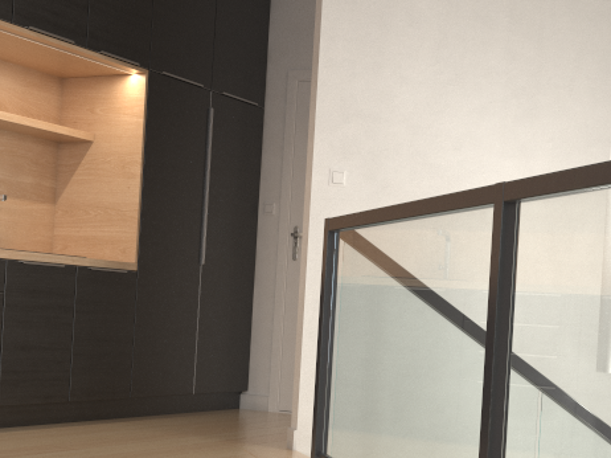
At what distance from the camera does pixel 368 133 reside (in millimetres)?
5510

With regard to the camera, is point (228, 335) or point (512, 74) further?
point (228, 335)

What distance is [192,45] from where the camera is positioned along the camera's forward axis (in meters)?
6.79

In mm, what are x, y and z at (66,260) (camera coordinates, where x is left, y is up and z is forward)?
(1195, -157, 5869)

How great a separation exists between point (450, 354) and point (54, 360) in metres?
3.06

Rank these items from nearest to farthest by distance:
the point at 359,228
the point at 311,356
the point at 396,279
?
the point at 396,279 → the point at 359,228 → the point at 311,356

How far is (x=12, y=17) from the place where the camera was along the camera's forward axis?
554 cm

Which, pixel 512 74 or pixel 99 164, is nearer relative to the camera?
pixel 512 74

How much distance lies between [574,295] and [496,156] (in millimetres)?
3143

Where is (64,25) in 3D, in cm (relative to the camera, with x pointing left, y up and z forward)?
(119, 99, 585)

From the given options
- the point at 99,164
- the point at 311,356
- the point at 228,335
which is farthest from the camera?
the point at 228,335

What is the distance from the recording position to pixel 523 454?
9.06 feet

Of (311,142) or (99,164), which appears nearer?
(311,142)

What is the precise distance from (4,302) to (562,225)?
3.48 m

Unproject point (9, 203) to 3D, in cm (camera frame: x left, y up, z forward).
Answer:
(160, 14, 635)

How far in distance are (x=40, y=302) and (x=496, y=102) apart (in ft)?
7.91

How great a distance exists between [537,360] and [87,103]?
4367 mm

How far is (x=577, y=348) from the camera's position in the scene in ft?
8.39

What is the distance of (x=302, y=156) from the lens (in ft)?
24.0

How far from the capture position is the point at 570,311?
2.60 metres

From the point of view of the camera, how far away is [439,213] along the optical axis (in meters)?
3.38

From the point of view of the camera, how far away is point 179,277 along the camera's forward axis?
670 cm

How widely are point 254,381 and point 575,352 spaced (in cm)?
492
